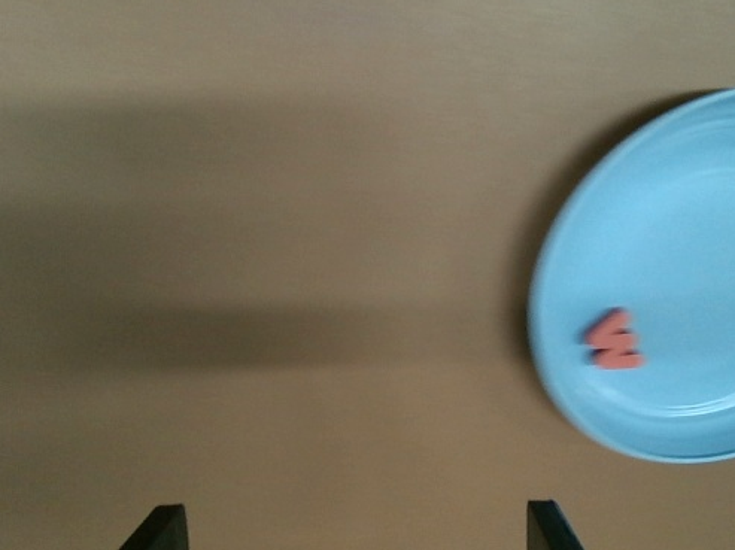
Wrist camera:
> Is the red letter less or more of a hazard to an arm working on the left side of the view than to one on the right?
less
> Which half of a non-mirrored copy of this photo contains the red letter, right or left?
right
